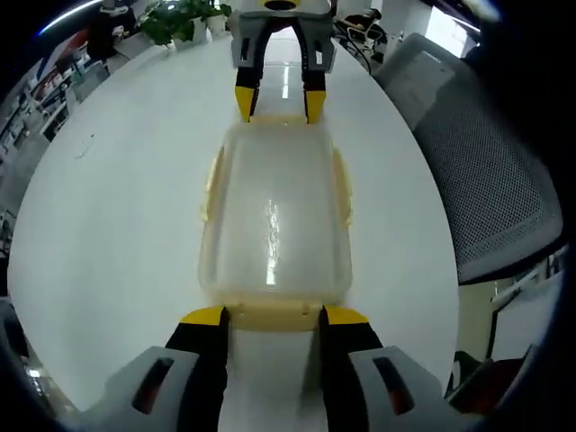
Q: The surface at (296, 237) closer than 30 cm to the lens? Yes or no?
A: Yes
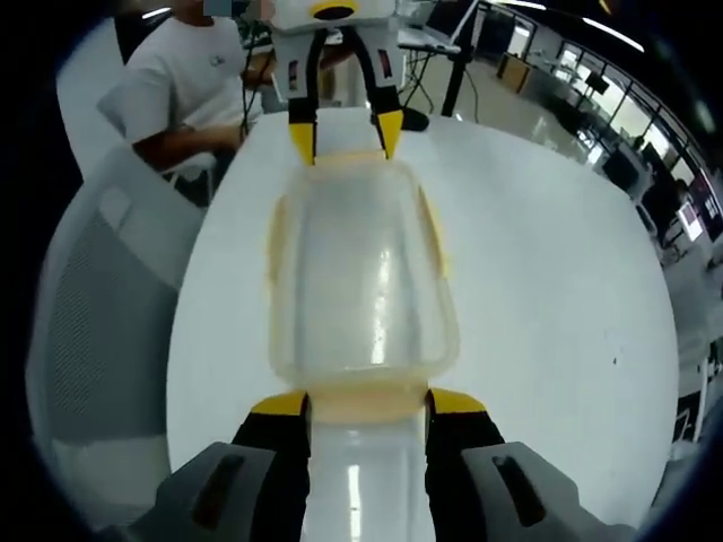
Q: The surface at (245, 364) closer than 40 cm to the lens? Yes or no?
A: Yes
